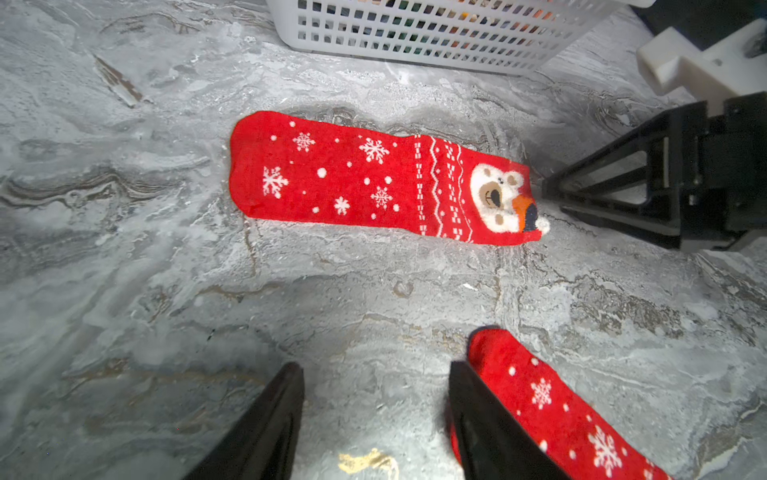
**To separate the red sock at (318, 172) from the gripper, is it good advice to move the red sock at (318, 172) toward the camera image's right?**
No.

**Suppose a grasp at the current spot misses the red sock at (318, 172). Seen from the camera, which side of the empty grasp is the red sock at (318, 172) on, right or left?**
Left.

